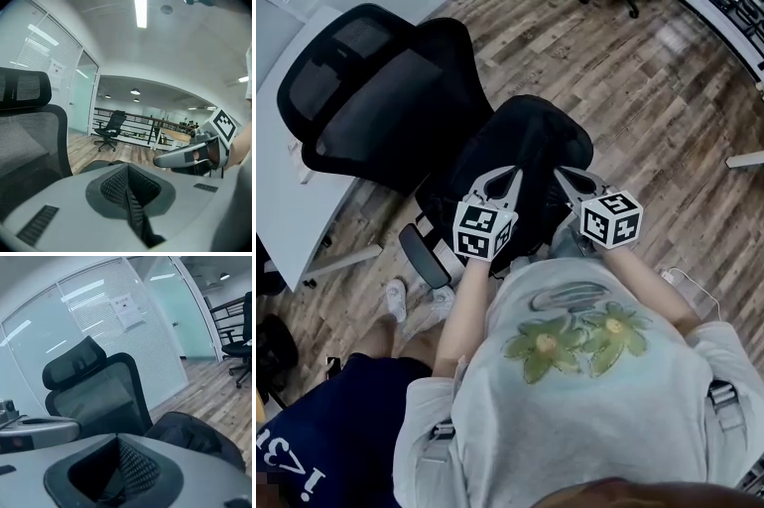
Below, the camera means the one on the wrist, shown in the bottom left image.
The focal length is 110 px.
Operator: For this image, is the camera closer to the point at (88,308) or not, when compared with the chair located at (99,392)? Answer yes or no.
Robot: No.
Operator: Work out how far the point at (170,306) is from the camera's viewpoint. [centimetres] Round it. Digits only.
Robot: 216
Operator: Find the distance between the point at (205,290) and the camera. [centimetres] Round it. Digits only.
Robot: 307
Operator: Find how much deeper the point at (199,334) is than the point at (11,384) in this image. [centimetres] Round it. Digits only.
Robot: 78
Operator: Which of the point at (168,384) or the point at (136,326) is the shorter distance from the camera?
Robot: point at (136,326)
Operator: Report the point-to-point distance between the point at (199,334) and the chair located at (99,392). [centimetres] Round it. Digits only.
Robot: 241
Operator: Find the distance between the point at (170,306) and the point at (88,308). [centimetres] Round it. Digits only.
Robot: 181
